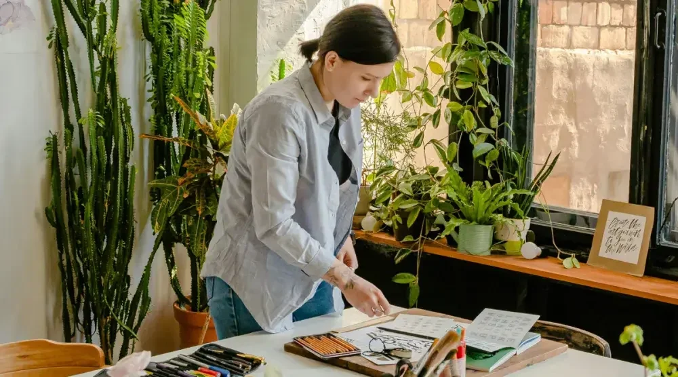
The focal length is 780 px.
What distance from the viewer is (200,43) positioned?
3.21 metres

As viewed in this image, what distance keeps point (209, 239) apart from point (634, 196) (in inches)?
64.5

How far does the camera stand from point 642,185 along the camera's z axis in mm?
2666

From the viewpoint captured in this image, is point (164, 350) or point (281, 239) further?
point (164, 350)

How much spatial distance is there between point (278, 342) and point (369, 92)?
0.67 meters

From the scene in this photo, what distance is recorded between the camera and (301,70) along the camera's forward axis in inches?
79.7

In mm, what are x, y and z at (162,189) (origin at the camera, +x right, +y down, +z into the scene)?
(-724, 4, 3184)

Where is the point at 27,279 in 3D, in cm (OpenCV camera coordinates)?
(-118, 34, 295)

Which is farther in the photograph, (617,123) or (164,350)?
(164,350)

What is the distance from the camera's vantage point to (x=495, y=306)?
2.95 m

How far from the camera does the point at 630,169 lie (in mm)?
2715

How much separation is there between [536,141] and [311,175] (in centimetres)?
142

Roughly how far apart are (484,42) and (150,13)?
1326 mm

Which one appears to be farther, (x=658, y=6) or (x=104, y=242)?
(x=104, y=242)

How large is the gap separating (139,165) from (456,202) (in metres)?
1.33

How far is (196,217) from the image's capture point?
3.12 m

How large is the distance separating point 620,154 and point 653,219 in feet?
0.99

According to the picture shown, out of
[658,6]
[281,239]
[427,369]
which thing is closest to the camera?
[427,369]

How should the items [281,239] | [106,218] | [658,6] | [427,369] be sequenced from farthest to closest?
[106,218] > [658,6] > [281,239] > [427,369]

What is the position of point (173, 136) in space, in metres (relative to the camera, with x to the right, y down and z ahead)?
(-0.71, -0.22, 3.33)

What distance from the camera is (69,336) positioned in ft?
9.93

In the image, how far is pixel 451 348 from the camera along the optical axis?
4.58 ft

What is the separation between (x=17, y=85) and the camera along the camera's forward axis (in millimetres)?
2836
